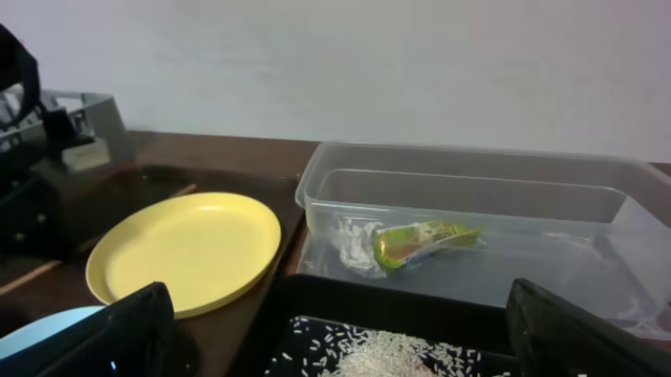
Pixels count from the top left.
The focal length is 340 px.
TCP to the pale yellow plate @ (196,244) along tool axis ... 23.5 cm
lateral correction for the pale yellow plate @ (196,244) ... Left
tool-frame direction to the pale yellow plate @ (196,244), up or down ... Down
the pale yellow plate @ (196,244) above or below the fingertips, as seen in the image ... Above
